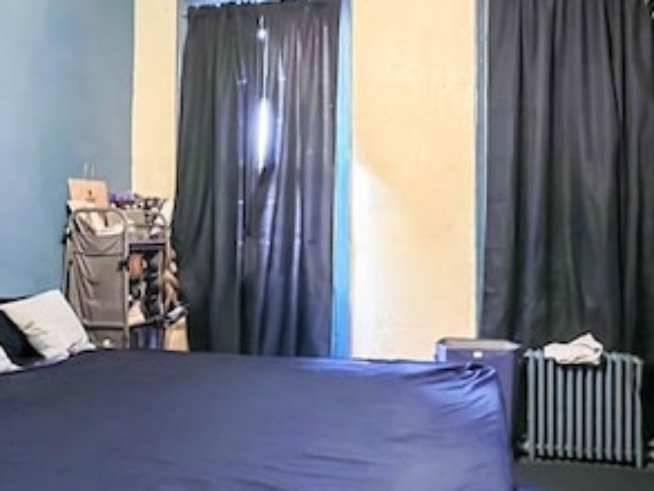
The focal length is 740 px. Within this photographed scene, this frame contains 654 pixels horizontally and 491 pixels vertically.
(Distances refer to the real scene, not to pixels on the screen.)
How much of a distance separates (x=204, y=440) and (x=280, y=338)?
238 centimetres

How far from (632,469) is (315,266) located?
169 cm

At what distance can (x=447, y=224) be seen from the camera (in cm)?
399

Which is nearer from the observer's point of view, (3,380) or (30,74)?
(3,380)

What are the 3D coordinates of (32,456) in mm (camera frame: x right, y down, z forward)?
(-617, 442, 1506)

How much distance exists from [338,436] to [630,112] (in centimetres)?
270

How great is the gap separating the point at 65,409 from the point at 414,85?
269 cm

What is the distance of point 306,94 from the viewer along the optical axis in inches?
160

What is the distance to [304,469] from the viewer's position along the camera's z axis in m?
1.50

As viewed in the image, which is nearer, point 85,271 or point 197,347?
point 85,271

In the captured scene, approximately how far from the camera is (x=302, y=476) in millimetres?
1455

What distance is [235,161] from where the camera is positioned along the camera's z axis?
13.5 ft

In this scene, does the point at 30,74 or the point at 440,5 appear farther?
the point at 440,5

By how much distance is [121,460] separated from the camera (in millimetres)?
1504

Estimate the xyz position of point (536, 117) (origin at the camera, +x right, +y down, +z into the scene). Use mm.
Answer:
(1014, -644, 3869)

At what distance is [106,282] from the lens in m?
3.47

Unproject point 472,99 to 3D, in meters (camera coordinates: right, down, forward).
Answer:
(0.73, -0.76, 3.97)

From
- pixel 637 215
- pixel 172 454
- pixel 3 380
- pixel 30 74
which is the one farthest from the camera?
pixel 637 215

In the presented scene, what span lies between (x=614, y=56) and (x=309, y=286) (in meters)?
1.88

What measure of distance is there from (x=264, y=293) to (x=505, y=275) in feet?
4.03

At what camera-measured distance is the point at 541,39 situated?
3855 mm

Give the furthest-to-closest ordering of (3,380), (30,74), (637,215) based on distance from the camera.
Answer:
(637,215) → (30,74) → (3,380)

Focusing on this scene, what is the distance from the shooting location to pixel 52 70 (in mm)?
3360
